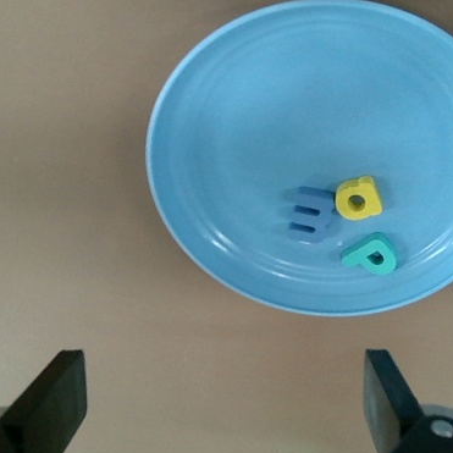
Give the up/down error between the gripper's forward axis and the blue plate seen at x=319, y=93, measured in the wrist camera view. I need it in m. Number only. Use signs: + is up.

0.101

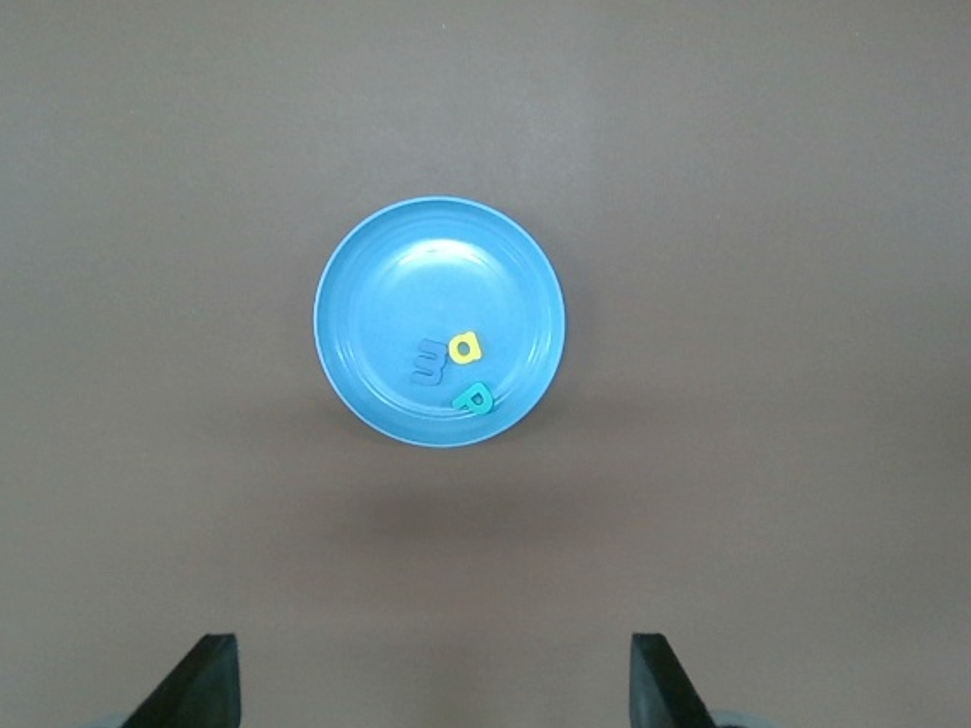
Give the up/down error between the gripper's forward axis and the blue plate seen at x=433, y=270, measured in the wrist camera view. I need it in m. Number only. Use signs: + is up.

0.131

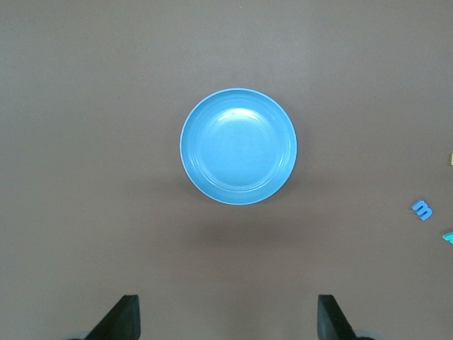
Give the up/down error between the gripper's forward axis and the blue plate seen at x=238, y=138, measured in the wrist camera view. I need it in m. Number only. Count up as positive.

0.114

